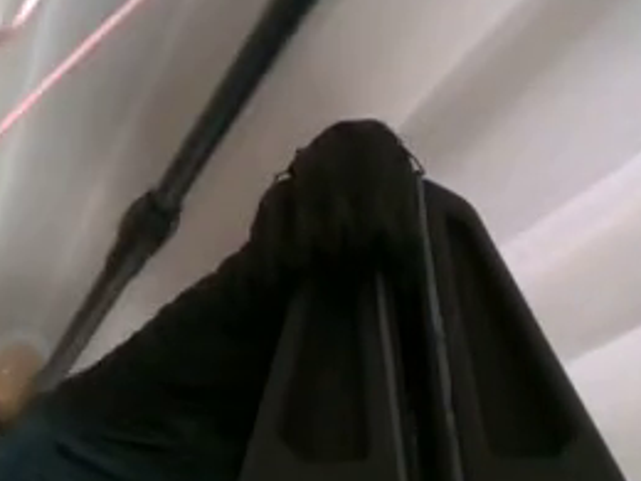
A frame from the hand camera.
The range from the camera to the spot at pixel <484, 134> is 641 millimeters.
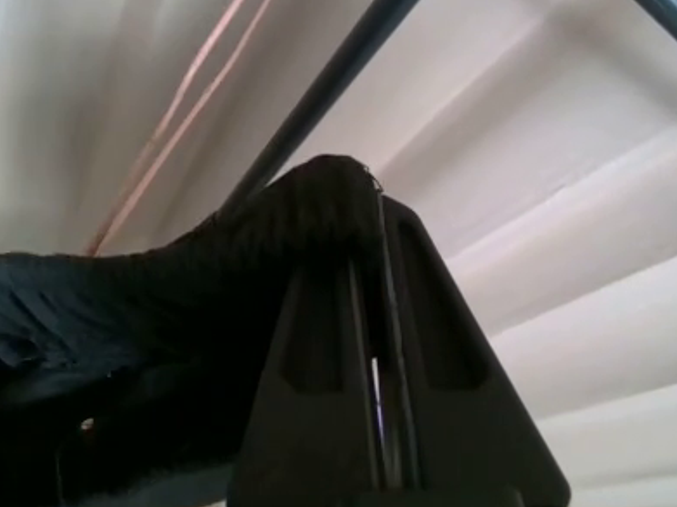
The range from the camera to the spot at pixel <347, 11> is 526 millimeters.
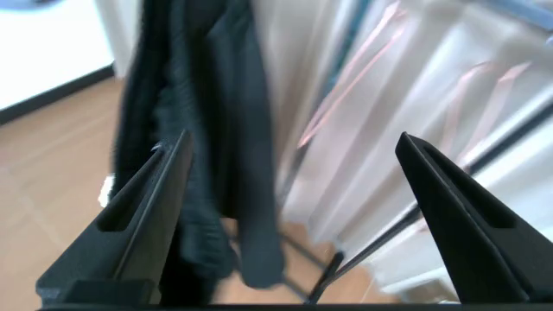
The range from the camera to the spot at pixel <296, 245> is 1342 millimeters.
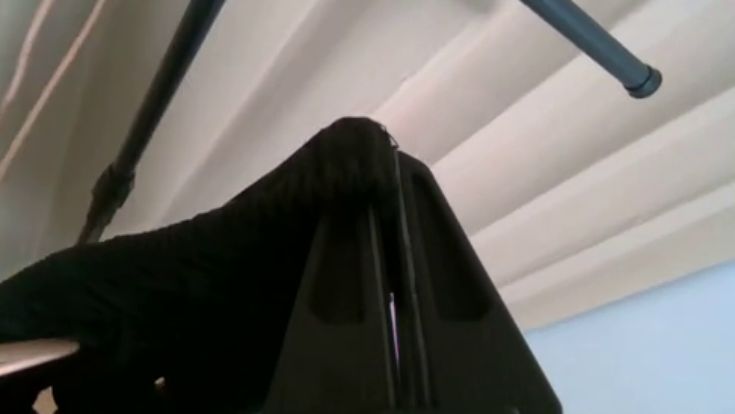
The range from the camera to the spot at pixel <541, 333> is 1202 millimeters.
